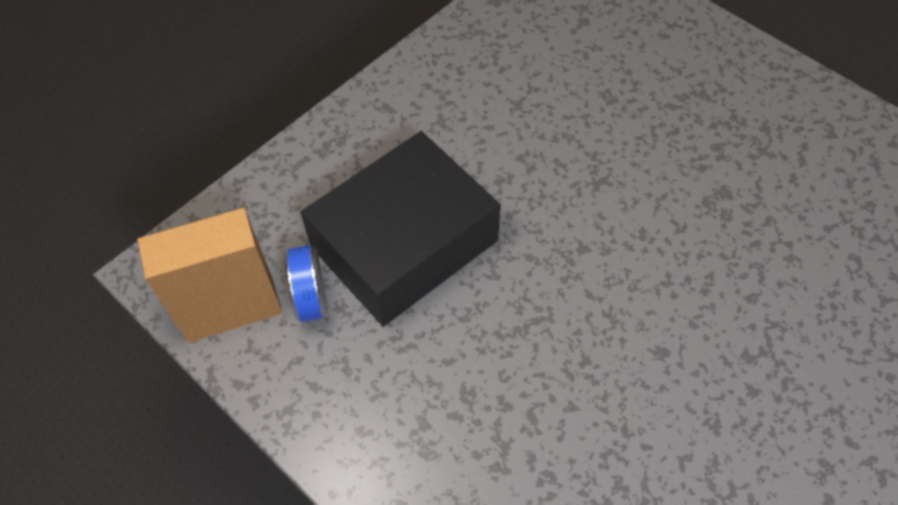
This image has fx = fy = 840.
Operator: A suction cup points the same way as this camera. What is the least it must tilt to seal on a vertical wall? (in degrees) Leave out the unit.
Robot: 59
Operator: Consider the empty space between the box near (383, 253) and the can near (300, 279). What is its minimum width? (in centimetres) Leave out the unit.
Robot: 0.8
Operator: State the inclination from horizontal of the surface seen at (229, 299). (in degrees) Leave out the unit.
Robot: 90
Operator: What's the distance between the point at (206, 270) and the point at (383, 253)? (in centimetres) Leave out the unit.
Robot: 19.0
